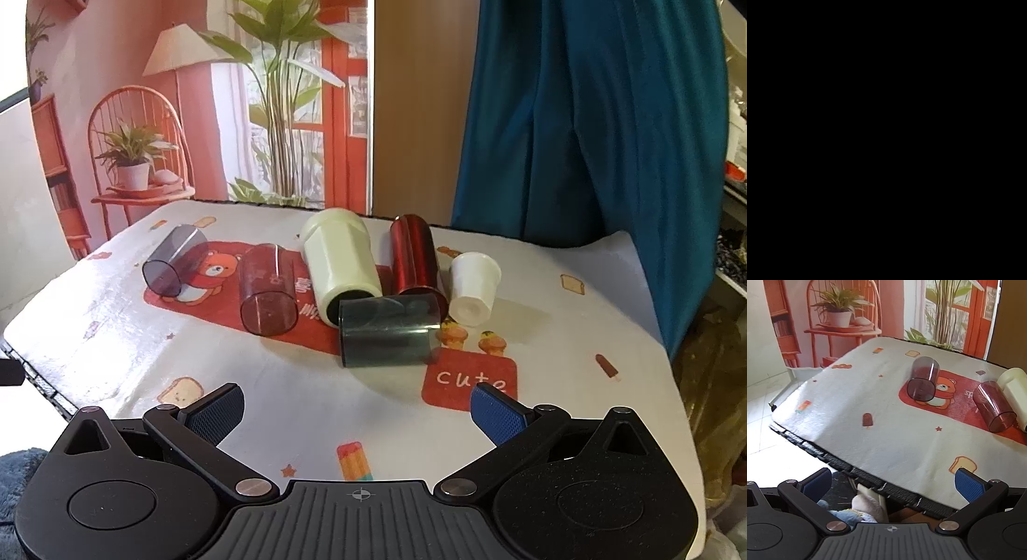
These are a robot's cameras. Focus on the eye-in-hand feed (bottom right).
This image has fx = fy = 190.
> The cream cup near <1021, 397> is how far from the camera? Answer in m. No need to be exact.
About 0.34 metres.
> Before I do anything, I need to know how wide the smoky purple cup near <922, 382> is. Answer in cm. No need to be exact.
About 6 centimetres.
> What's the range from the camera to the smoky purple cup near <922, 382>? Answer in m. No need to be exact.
About 0.38 metres.
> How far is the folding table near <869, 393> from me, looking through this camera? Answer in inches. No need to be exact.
About 17 inches.
